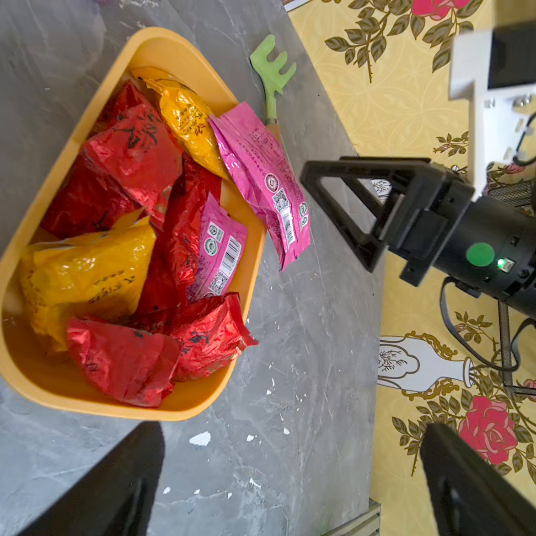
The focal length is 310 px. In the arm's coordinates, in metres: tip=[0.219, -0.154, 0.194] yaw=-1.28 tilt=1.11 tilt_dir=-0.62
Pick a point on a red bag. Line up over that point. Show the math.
Red bag: pixel (125, 359)
Going straight down, the gripper lands at: (86, 384)
Error right in the image ~ 0.008 m
Error up in the image ~ 0.013 m
Image right, in the arm's axes = (cos(yaw), sin(yaw)) = (cos(-1.28), sin(-1.28)) = (0.287, -0.958)
Image up, in the arm's axes = (-sin(yaw), cos(yaw)) = (0.958, 0.287)
Move = error right * image right + error up * image up = 0.008 * (0.287, -0.958) + 0.013 * (0.958, 0.287) = (0.015, -0.004) m
Target = tip + move = (0.219, -0.154) + (0.015, -0.004) = (0.234, -0.158) m
Length of the move = sqrt(0.015**2 + (-0.004)**2) = 0.016 m
Lined up to begin with (within 0.02 m)? 0.016 < 0.02, so yes
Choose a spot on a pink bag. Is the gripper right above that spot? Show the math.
Pink bag: pixel (250, 149)
Going straight down, the gripper lands at: (86, 384)
Error right in the image ~ 0.100 m
Error up in the image ~ 0.157 m
Image right, in the arm's axes = (cos(yaw), sin(yaw)) = (cos(-1.28), sin(-1.28)) = (0.287, -0.958)
Image up, in the arm's axes = (-sin(yaw), cos(yaw)) = (0.958, 0.287)
Move = error right * image right + error up * image up = 0.100 * (0.287, -0.958) + 0.157 * (0.958, 0.287) = (0.179, -0.051) m
Target = tip + move = (0.219, -0.154) + (0.179, -0.051) = (0.398, -0.205) m
Length of the move = sqrt(0.179**2 + (-0.051)**2) = 0.186 m
Lined up (within 0.02 m)? 0.186 >= 0.02, so no
